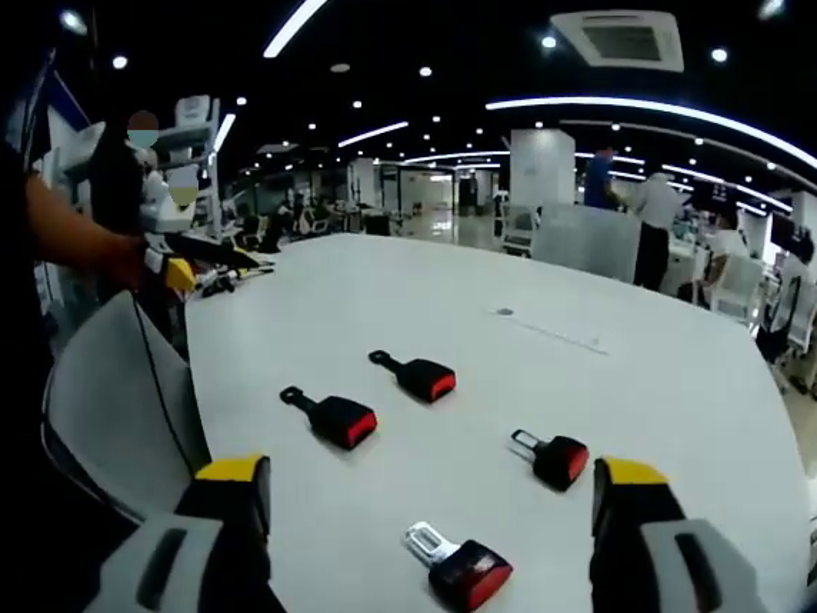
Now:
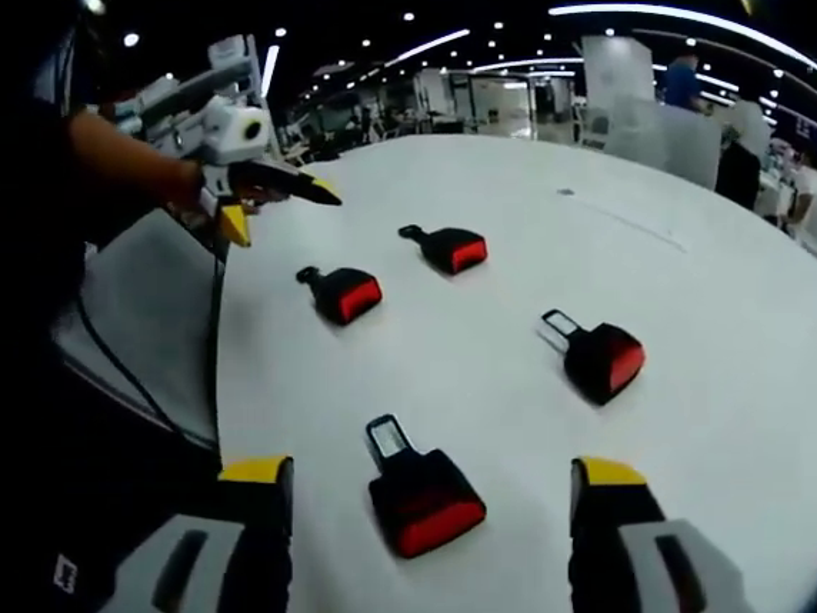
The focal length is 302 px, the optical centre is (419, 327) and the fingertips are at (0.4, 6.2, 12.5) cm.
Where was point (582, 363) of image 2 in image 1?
[546, 466]
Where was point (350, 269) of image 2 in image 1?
[342, 398]
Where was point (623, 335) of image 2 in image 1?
[573, 442]
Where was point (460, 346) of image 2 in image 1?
[452, 463]
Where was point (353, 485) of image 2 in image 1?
[412, 582]
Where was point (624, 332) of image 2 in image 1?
[573, 440]
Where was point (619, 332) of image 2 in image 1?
[569, 440]
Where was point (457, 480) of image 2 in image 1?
[490, 555]
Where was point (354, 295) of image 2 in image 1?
[358, 426]
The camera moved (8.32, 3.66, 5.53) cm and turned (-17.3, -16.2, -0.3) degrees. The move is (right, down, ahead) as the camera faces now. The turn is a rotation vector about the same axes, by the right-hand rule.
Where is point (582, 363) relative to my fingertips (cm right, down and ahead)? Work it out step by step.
Same point in image 1: (546, 466)
Lens distortion: too large to triangulate
Estimated depth ≈ 17.7 cm
Right of the camera ≈ 10.7 cm
Down from the camera ≈ 2.4 cm
From the fingertips = (right, down, depth) - fingertips = (10.7, 2.4, 17.7) - (0.4, 6.2, 12.5) = (10.3, -3.8, 5.2) cm
Would closing now pinch that exact spot? no
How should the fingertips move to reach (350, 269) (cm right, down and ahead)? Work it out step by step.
Same point in image 1: (342, 398)
Lens distortion: small
Corrected for the turn = (342, 398) rotated by (17.3, 16.2, 0.3) degrees = (430, 304)
Disparity in x = 430 - 350 = 80 px
Pixels from centre = 430 - 419 = 11 px
Depth = (focal length * move right - pixels from centre * move ahead) / disparity = (302 * 8.32 - 11 * 5.53) / 80 = (2512.64 - 60.83) / 80 = 2451.81 / 80 = 30.6 cm
Right of the camera ≈ -7.2 cm
Down from the camera ≈ -6.1 cm
From the fingertips = (right, down, depth) - fingertips = (-7.2, -6.1, 30.6) - (0.4, 6.2, 12.5) = (-7.6, -12.3, 18.1) cm
Would closing now pinch that exact spot? no
